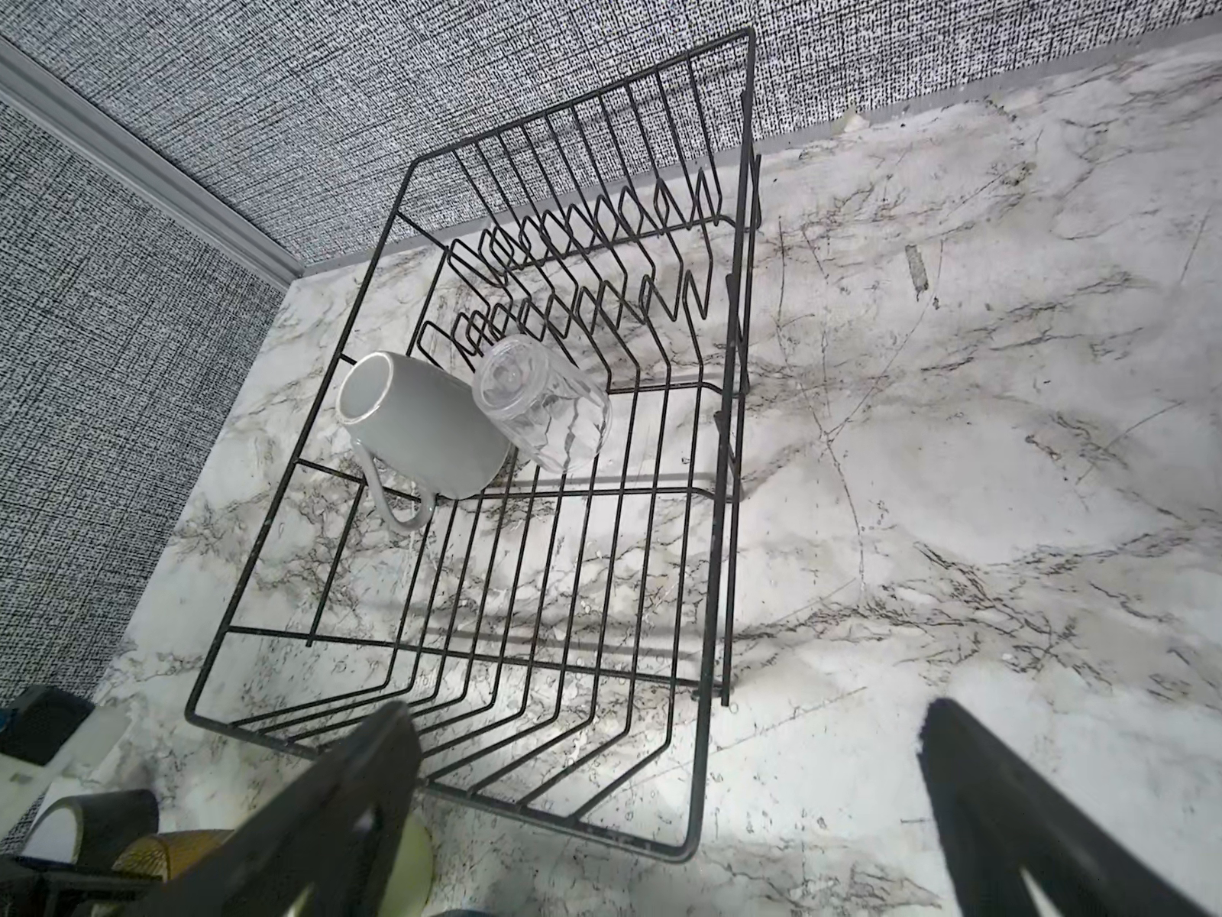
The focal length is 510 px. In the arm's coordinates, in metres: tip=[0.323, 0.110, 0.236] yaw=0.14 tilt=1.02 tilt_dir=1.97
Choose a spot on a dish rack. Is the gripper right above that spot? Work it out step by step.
Dish rack: pixel (541, 622)
Spot straight below the gripper: (826, 746)
Offset right in the image ≈ -0.193 m
Offset up in the image ≈ 0.072 m
Image right, in the arm's axes = (cos(yaw), sin(yaw)) = (cos(0.14), sin(0.14)) = (0.990, 0.140)
Image up, in the arm's axes = (-sin(yaw), cos(yaw)) = (-0.140, 0.990)
Move = offset right × image right + offset up × image up = -0.193 × (0.990, 0.140) + 0.072 × (-0.140, 0.990) = (-0.201, 0.044) m
New position = tip + move = (0.323, 0.110) + (-0.201, 0.044) = (0.122, 0.154) m
Length of the move = √((-0.201)² + 0.044²) = 0.206 m
Lined up (within 0.02 m)? 0.206 ≥ 0.02, so no
